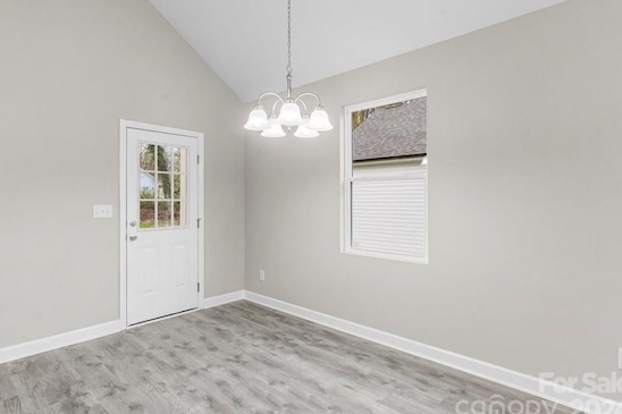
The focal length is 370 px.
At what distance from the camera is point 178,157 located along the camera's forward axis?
4217mm

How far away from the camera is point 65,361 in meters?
3.04

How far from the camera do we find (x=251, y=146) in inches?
188

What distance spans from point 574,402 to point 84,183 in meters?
4.27

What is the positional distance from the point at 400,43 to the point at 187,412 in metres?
3.25

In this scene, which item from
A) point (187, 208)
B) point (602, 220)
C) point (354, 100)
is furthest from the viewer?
point (187, 208)

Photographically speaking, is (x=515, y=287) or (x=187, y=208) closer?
(x=515, y=287)

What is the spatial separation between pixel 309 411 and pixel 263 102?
135 inches

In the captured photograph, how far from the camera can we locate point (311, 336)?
3.67 metres

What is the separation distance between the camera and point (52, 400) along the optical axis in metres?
2.45

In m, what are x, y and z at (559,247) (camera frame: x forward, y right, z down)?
(2.55, 1.64, 0.27)

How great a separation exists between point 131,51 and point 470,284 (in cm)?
394

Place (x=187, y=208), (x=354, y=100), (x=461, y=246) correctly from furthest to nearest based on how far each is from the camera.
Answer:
1. (x=187, y=208)
2. (x=354, y=100)
3. (x=461, y=246)

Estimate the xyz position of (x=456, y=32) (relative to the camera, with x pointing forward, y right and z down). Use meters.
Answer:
(2.94, 1.14, -1.38)

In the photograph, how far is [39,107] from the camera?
316 cm

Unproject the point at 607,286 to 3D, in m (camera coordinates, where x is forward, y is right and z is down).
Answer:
(2.40, 1.83, 0.49)

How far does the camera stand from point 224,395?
257cm

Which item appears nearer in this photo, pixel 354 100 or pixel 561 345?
pixel 561 345

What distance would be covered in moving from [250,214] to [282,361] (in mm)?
2168

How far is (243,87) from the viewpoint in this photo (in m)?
4.56

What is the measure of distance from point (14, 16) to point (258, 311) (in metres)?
3.73

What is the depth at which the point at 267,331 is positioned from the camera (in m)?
3.76

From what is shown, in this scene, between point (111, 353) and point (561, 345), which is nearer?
point (561, 345)
